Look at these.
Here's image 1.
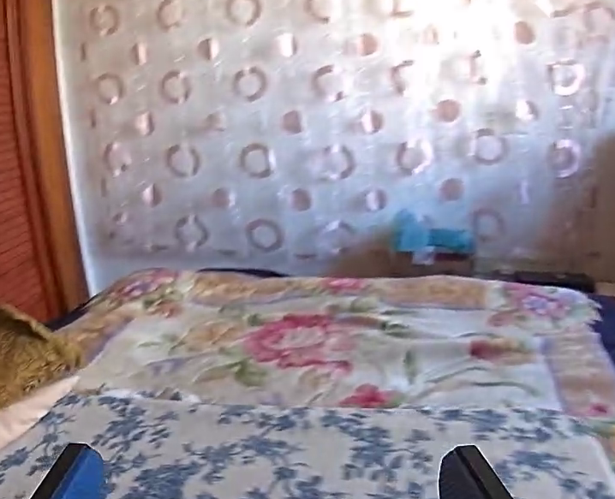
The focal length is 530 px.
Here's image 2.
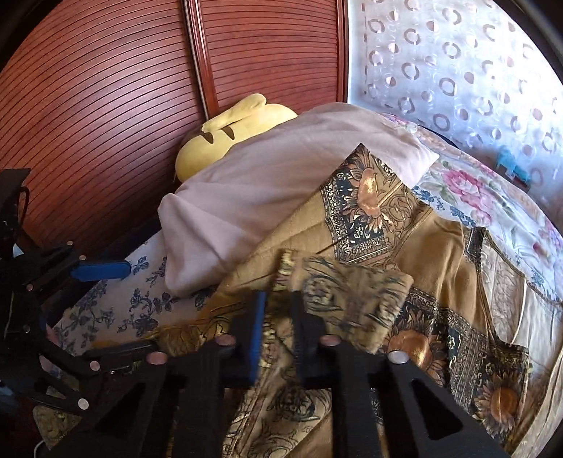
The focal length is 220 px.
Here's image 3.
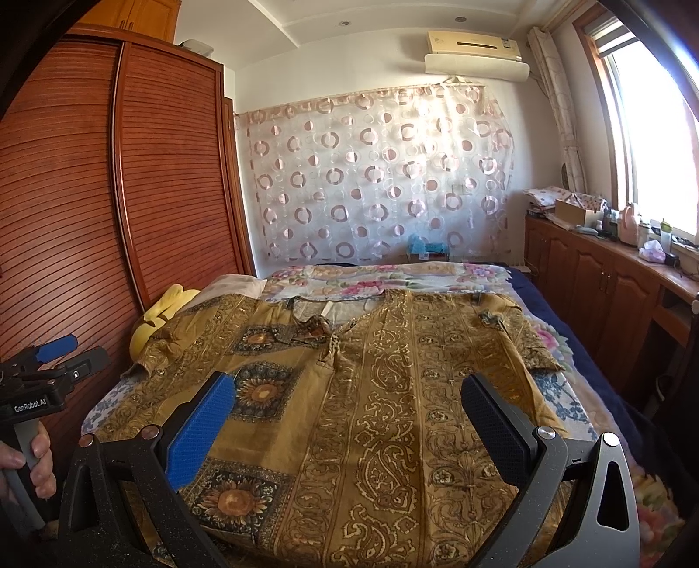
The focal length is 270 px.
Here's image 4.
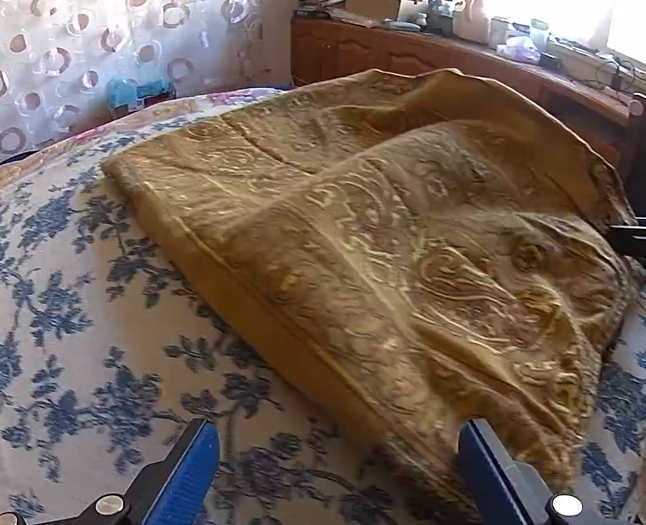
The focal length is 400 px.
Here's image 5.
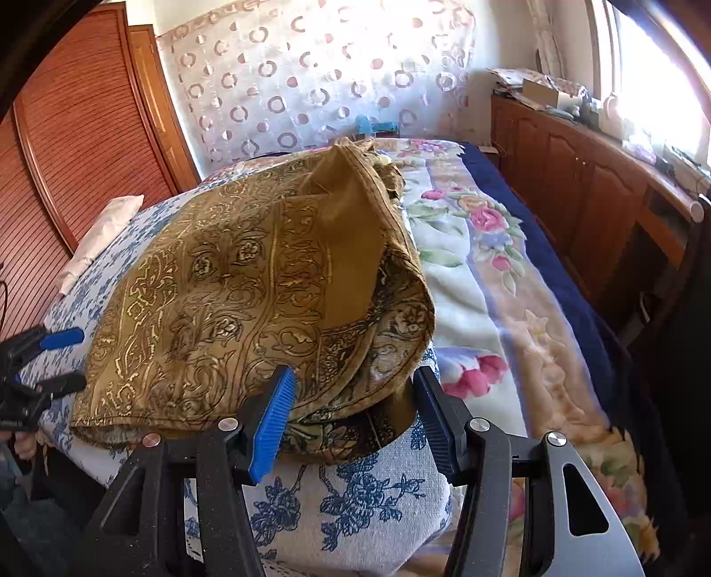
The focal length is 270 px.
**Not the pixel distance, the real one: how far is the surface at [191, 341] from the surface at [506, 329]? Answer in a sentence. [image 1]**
Measured in 3D, the distance from the surface at [191, 341] to the surface at [506, 329] is 0.74 m.

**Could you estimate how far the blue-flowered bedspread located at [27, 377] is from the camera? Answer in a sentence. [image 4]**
The scene depth at the blue-flowered bedspread located at [27, 377] is 0.14 m.

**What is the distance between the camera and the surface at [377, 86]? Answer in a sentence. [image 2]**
Measured from the camera, the surface at [377, 86] is 1.46 m away.

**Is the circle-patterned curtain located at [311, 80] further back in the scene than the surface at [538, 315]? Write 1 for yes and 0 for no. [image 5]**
1

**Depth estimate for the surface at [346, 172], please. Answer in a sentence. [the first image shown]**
The surface at [346, 172] lies at roughly 2.03 m from the camera.

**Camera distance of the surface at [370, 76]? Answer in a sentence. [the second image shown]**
The camera's distance to the surface at [370, 76] comes out to 1.44 m.

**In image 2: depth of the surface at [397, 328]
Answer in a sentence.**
The estimated depth of the surface at [397, 328] from the camera is 0.13 m.

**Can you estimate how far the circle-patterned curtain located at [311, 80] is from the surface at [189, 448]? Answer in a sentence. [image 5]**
The actual distance between the surface at [189, 448] and the circle-patterned curtain located at [311, 80] is close to 2.07 m.

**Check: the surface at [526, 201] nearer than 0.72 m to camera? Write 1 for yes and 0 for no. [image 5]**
0

